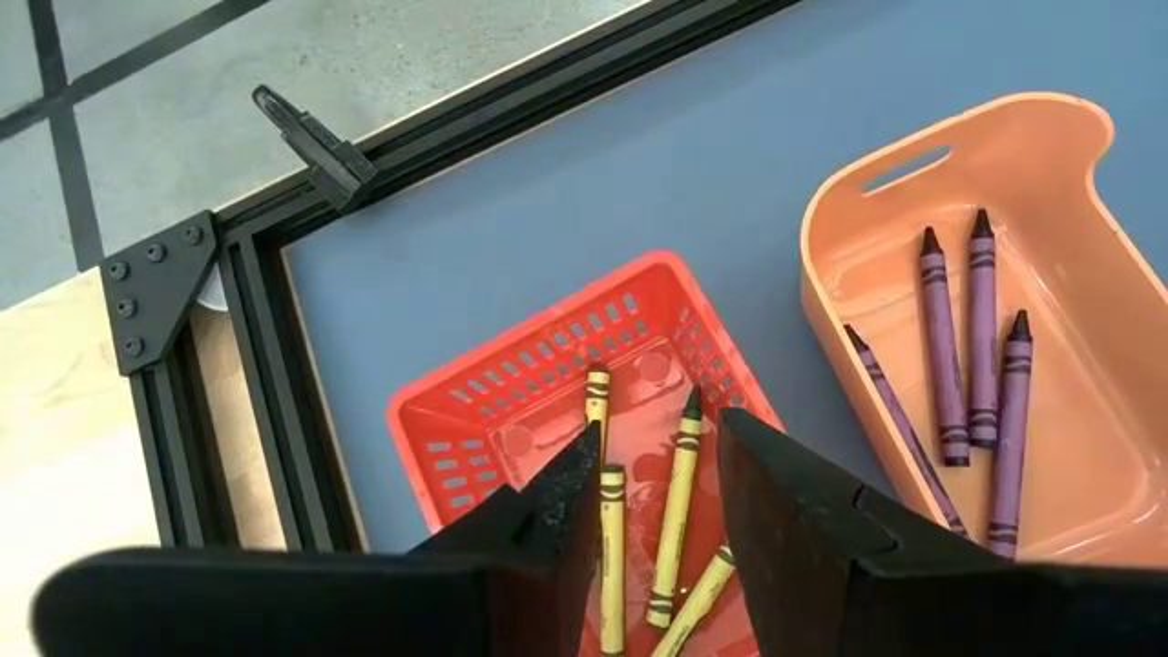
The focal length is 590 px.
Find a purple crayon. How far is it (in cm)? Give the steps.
Location: (935, 280)
Endpoints: (925, 229), (957, 466)
Size in the image = √((957 − 925)² + (466 − 229)²) = 239 px
True size ≈ 9.2 cm
Distance from the camera = focal length × true size / size in the image = 590 × 9.2 / 239 = 22.7 cm
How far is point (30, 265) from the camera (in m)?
1.389
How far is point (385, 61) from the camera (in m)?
1.318
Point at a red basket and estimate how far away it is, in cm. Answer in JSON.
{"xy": [484, 418], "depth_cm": 23.9}
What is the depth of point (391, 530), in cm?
25.5
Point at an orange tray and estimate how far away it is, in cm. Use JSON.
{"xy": [1028, 143], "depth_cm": 20.0}
